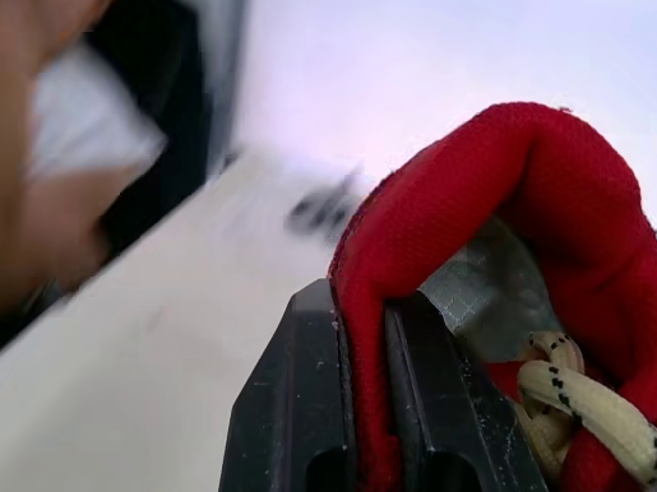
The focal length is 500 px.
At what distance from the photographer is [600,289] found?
0.078 meters

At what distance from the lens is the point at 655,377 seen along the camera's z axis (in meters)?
0.067

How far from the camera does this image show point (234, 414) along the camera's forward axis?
5.9cm

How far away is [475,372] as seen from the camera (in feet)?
0.207

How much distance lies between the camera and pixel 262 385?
6.3cm

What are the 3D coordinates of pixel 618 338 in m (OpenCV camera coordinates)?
(0.043, 0.014, 0.076)

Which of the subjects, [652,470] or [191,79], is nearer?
[652,470]

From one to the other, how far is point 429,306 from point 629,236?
3.0cm

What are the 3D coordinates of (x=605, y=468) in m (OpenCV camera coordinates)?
(0.035, 0.028, 0.064)

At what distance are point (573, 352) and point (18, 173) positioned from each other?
0.488 m

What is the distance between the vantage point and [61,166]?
535mm

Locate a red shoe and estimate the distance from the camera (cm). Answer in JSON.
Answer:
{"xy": [533, 205], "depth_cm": 7.6}

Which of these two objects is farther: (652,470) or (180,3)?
(180,3)

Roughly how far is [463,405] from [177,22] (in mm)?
822

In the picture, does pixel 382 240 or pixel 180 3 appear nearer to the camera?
pixel 382 240

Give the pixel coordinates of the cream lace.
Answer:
[584, 398]

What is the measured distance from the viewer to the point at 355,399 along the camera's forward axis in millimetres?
64

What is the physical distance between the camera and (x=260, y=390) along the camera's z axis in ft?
0.204

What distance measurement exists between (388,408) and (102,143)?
0.592 metres
